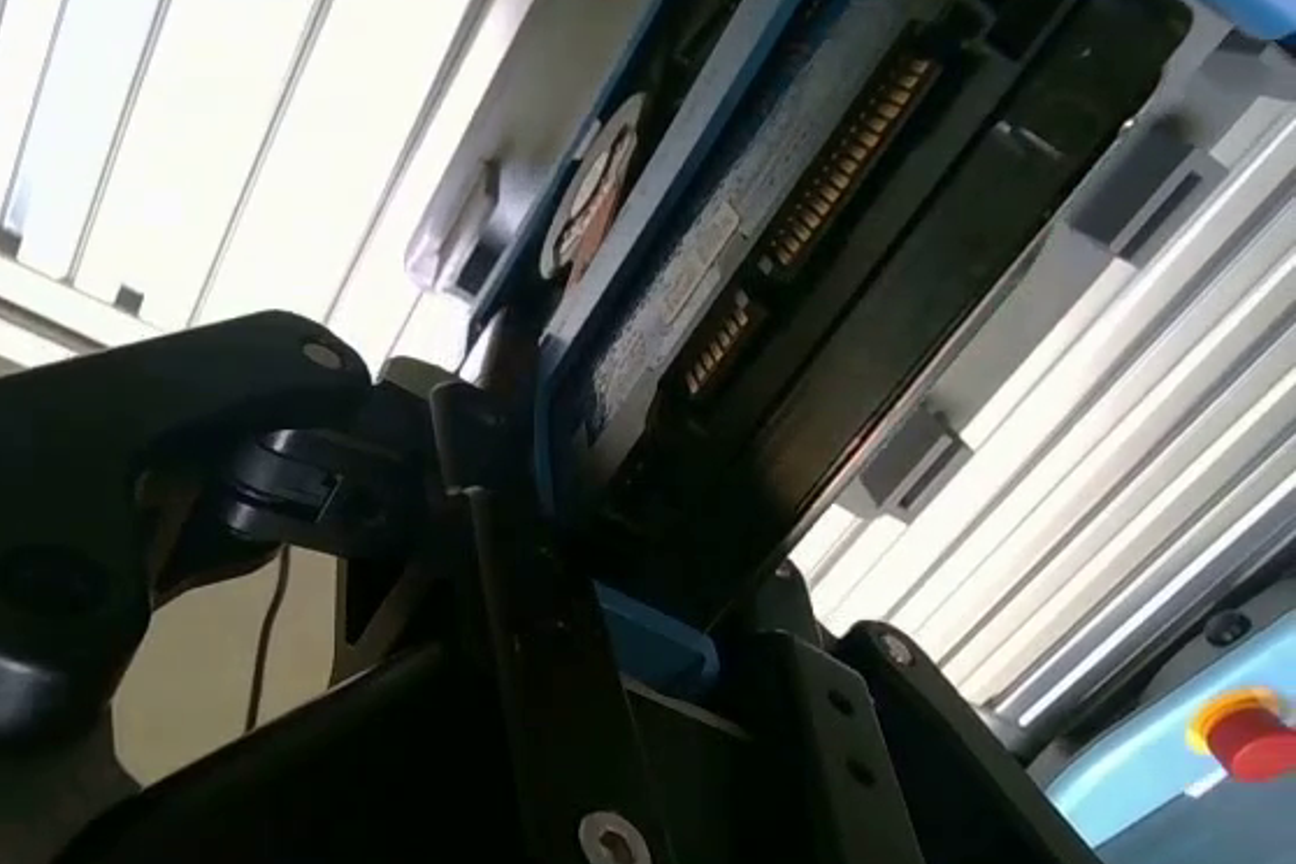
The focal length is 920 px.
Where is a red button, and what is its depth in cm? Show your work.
Location: (1253, 744)
Opposite edges: (1251, 709), (1251, 781)
Apparent span = 781 - 709 = 72 px
True span ~ 2.8 cm
Depth = focal length * true span / apparent span = 920 * 2.8 / 72 = 35.8 cm
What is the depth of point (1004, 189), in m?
0.088
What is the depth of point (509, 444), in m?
0.120
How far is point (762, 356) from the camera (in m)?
0.102
